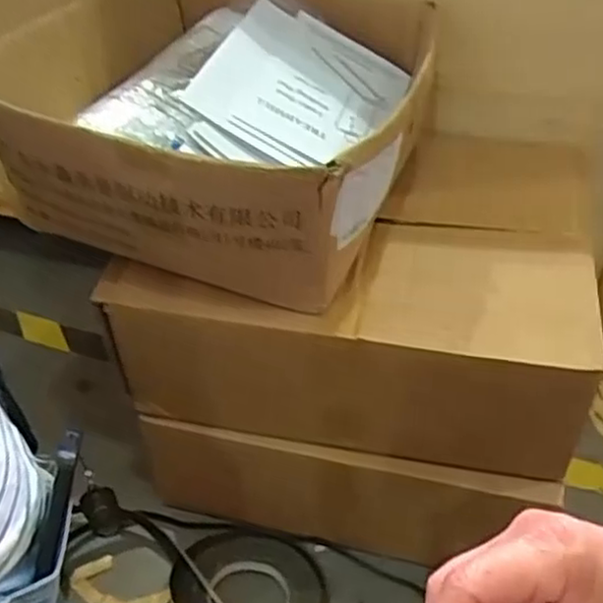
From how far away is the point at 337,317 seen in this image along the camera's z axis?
24.77 inches

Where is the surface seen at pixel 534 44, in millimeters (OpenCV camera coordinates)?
(306, -337, 952)

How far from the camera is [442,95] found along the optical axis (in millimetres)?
876

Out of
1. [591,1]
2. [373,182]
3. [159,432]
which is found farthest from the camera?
[591,1]

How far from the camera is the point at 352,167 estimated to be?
1.768 feet

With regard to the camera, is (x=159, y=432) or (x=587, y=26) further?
(x=587, y=26)

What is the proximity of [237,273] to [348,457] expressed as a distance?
0.231m

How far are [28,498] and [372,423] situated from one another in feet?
1.241

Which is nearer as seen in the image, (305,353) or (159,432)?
(305,353)

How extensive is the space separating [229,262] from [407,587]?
0.430 m

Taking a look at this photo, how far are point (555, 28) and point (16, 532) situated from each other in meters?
0.854

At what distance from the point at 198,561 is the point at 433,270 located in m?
0.403

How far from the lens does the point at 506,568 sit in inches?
10.03

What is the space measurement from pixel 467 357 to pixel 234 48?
1.197 feet

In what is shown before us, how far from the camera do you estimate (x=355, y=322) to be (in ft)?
2.054

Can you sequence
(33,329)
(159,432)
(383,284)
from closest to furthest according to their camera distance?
(383,284) → (159,432) → (33,329)

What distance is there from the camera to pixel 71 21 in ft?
2.389

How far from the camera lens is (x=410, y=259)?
0.705 meters

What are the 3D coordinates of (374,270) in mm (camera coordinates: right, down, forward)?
(69, -30, 686)

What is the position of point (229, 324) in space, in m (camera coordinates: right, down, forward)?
(-0.064, 0.020, 0.641)

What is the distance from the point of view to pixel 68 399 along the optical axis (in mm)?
997

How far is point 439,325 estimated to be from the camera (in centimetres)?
64.5
